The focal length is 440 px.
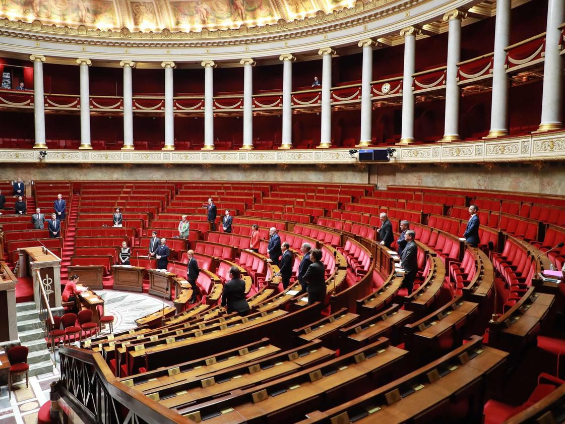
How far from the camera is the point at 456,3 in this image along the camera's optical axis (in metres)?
14.9

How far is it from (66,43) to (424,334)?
22920 mm

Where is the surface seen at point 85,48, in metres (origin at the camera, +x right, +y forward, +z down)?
(-9.66, 21.37, -8.00)

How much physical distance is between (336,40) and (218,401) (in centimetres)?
1898

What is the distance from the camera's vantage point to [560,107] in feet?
37.2

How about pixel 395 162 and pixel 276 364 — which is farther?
pixel 395 162

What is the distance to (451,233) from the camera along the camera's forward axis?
31.6ft

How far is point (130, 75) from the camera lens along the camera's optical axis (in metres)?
22.2

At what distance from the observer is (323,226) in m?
12.9

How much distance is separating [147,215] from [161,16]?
11.9 metres

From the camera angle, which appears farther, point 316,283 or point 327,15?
point 327,15

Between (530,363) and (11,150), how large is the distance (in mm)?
22252

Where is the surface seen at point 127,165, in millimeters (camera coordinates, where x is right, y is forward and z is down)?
(-7735, 21763, -2335)

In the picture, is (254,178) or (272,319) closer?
(272,319)

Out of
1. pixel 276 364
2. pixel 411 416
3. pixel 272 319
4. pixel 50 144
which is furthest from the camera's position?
pixel 50 144

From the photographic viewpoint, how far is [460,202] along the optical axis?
12.1 m

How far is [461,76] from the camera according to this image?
49.5 ft

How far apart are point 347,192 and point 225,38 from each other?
33.4ft

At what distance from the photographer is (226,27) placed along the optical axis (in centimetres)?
2222

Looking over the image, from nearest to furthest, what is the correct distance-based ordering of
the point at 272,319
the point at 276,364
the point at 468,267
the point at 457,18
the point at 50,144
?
1. the point at 276,364
2. the point at 272,319
3. the point at 468,267
4. the point at 457,18
5. the point at 50,144

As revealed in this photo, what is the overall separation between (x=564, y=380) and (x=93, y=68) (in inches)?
1043

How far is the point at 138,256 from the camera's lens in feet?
42.0

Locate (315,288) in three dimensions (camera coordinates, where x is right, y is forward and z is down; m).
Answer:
(0.40, 5.36, 0.93)
